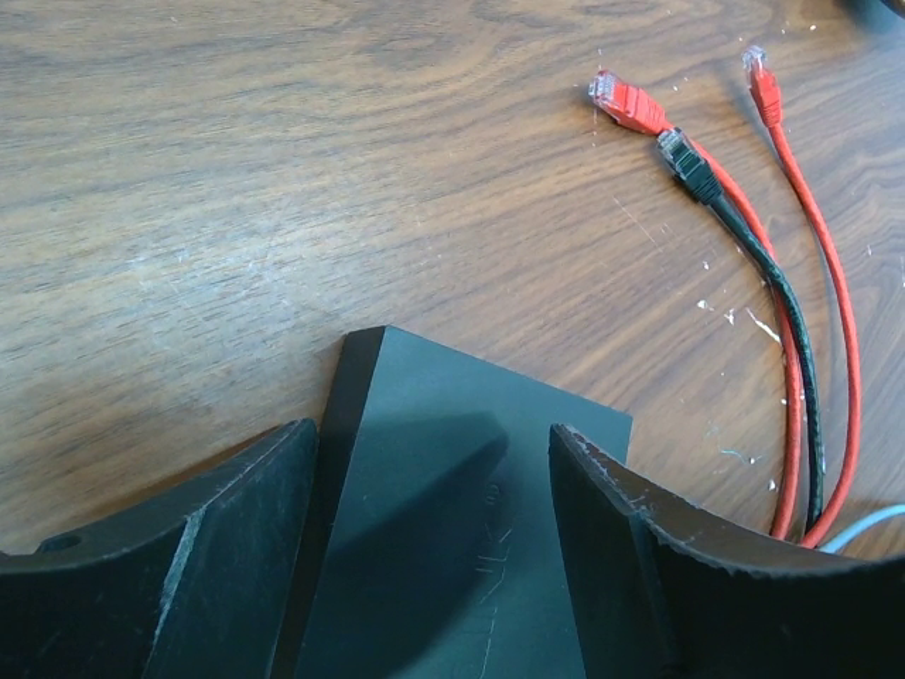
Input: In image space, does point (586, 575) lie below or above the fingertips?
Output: Below.
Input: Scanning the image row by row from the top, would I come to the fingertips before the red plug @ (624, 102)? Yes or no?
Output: No.
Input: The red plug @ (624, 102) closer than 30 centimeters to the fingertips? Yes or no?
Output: Yes.
